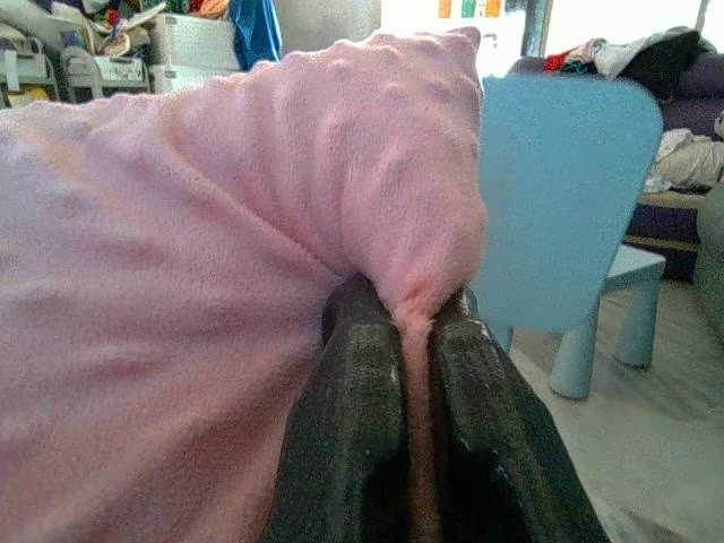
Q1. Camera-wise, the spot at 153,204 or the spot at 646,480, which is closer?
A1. the spot at 153,204

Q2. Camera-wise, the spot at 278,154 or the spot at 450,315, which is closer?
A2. the spot at 450,315

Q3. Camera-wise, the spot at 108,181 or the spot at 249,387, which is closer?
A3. the spot at 249,387

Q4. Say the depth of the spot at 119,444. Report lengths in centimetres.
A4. 7.9 cm

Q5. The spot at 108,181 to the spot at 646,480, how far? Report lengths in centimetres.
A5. 102.1 cm

